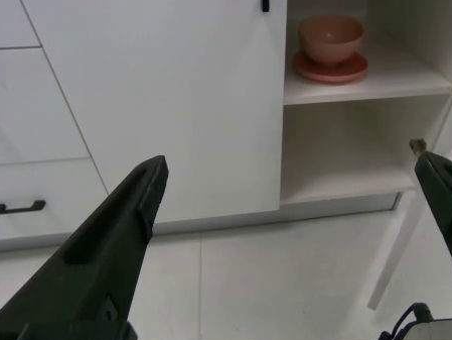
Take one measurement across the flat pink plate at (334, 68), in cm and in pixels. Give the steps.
Actual span: about 15.7 cm
Edges: (295, 68), (366, 68)
Span in the image = 366 - 295 = 71 px
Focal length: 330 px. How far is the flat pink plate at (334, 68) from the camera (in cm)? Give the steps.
Distance = focal length * actual span / span in the image = 330 * 15.7 / 71 = 73.0 cm
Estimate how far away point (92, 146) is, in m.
0.639
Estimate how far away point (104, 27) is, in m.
0.513
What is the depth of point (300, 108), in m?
1.089
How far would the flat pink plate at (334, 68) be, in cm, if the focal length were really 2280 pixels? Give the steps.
Distance = focal length * actual span / span in the image = 2280 * 15.7 / 71 = 504.2 cm
